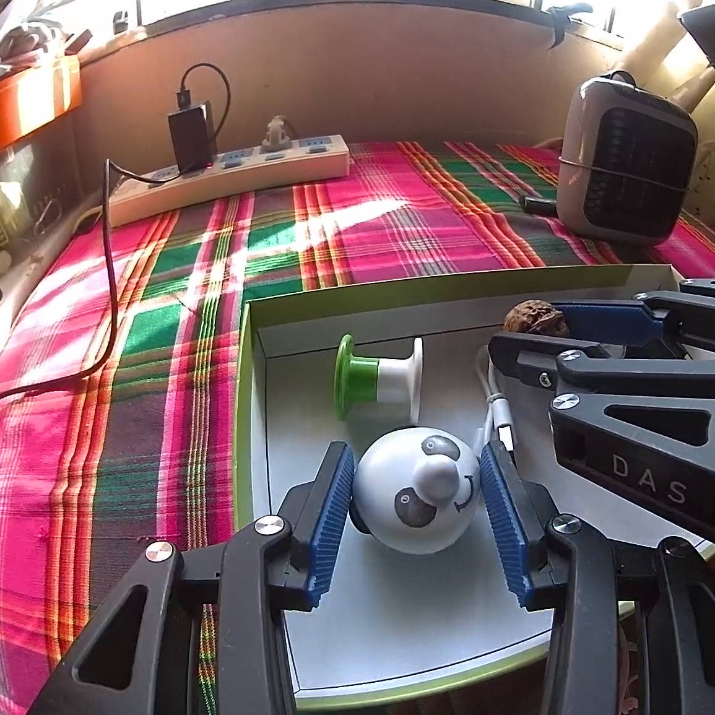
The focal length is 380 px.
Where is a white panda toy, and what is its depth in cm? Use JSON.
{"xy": [416, 480], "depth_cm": 10.7}
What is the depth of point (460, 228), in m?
0.272
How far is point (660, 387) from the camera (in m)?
0.082
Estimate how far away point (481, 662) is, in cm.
9.2
